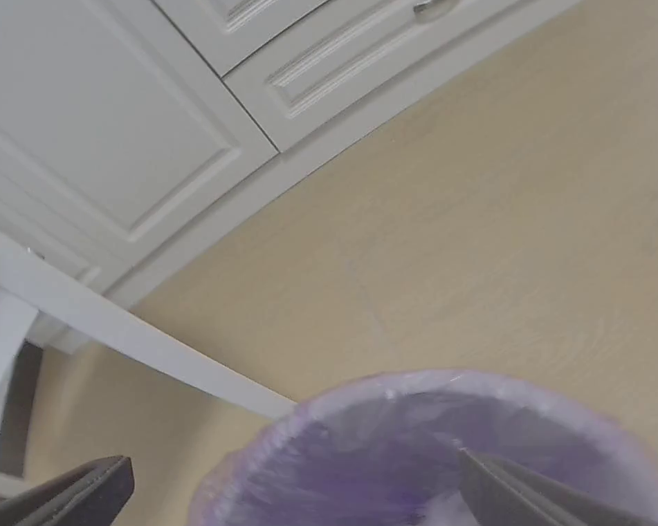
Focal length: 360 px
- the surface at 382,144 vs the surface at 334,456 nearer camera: The surface at 334,456
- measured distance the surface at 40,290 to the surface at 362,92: 62.5cm
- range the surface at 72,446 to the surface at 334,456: 79.5cm
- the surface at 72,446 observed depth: 62.4cm
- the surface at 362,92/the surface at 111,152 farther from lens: The surface at 362,92
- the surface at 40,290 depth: 15.9cm
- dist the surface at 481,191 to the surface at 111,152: 60.5cm
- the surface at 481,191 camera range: 50.4cm
